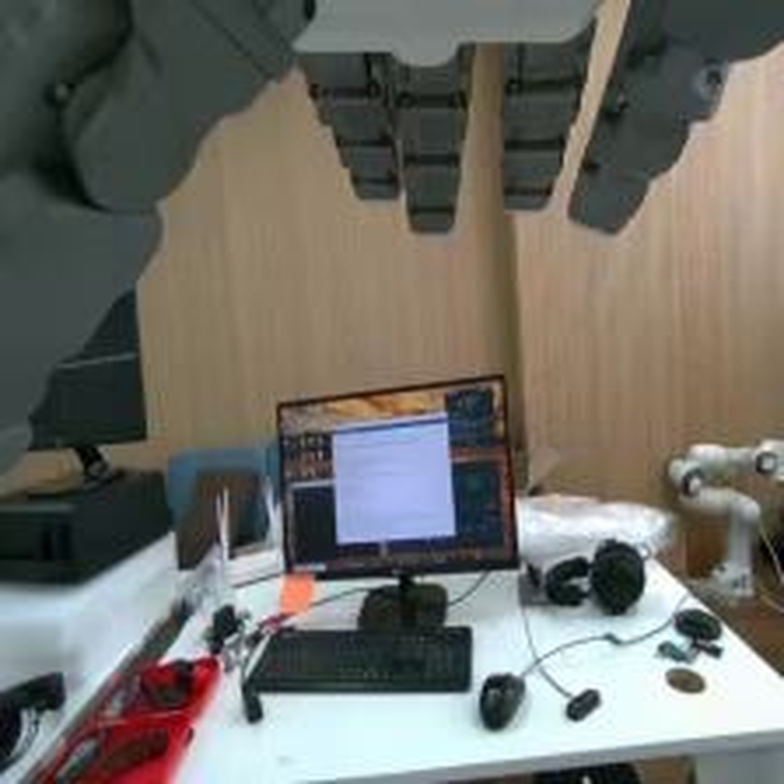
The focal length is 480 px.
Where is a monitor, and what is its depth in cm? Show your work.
Pixel: (397, 484)
Edge pixels: (284, 498), (508, 482)
Span in the image = √((508 − 284)² + (498 − 482)²) = 225 px
True span ≈ 51.1 cm
Depth = focal length × true span / span in the image = 480 × 51.1 / 225 = 109.0 cm
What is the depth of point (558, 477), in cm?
252.0
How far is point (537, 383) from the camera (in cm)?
251.3
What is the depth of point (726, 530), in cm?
266.2
